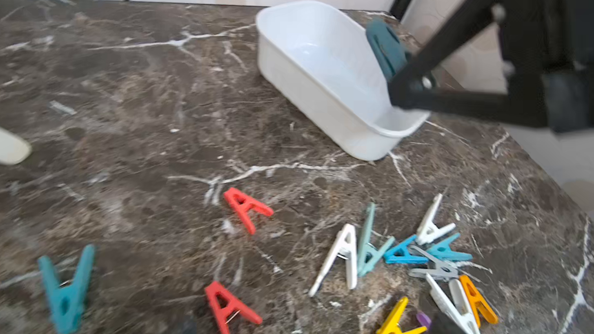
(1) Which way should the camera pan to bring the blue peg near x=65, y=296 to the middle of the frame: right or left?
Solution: left
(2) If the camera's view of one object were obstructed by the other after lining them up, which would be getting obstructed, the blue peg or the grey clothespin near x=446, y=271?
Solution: the grey clothespin
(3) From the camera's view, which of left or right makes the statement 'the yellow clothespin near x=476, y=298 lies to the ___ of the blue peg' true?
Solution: right
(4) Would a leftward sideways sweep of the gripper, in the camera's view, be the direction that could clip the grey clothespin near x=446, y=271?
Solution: no
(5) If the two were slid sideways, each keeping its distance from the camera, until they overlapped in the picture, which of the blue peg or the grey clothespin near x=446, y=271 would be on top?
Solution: the blue peg
